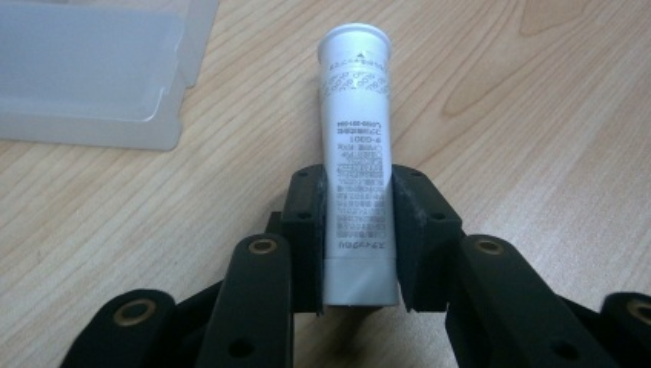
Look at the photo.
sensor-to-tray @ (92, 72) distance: 10.5 cm
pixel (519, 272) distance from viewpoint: 6.3 cm
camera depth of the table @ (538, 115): 13.0 cm
